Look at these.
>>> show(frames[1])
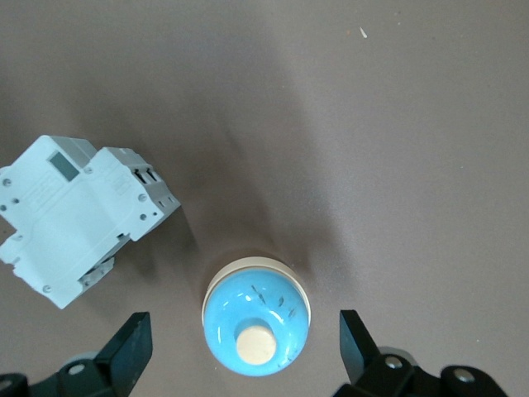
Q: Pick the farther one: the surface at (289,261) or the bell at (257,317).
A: The surface at (289,261).
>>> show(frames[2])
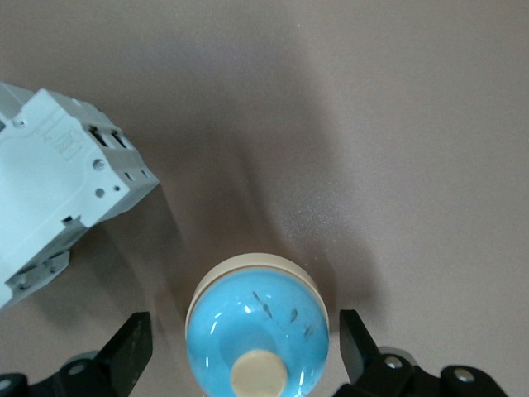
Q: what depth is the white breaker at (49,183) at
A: 106 millimeters.
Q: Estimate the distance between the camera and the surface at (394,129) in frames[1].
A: 185 millimeters.
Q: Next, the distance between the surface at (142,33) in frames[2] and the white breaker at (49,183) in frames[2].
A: 72 millimeters.
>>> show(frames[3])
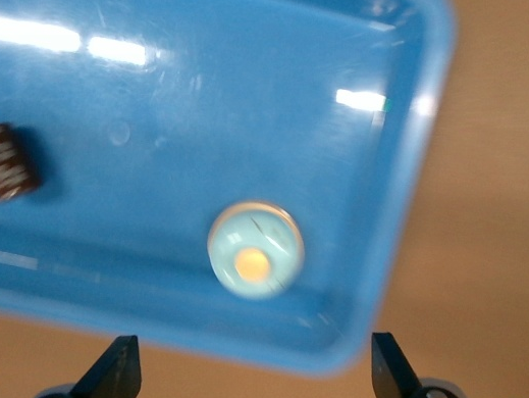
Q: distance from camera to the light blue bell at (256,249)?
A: 242 millimeters.
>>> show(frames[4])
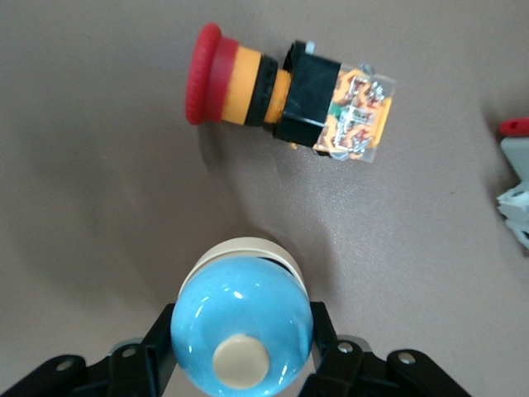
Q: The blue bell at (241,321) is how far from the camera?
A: 114 millimeters.
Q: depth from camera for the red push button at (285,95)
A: 120 millimeters.
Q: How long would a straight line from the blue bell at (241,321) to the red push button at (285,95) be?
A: 85 millimeters.
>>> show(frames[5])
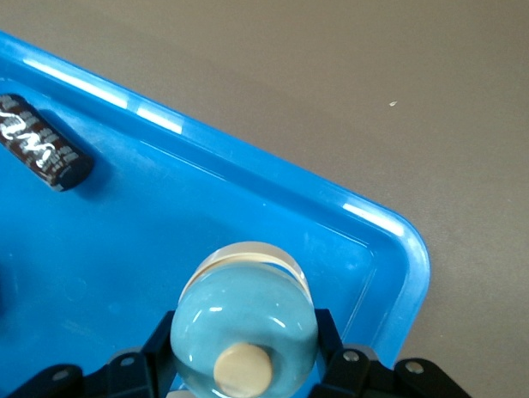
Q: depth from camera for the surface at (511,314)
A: 209 millimeters.
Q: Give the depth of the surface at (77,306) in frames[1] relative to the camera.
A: 194 millimeters.
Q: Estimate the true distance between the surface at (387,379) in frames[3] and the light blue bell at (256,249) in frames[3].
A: 129 millimeters.
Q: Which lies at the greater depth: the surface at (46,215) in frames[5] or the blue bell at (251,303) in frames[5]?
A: The surface at (46,215) in frames[5].
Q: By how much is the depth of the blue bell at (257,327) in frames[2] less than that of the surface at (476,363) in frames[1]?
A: 91 millimeters.
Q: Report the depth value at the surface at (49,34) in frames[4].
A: 140 millimeters.
